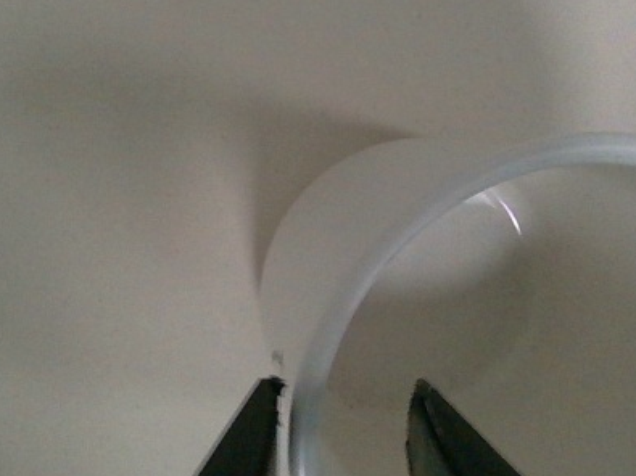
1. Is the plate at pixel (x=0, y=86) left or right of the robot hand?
left
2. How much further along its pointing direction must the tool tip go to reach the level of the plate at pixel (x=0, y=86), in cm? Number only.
8.4
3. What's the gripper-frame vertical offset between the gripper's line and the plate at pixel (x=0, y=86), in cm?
2.1 up
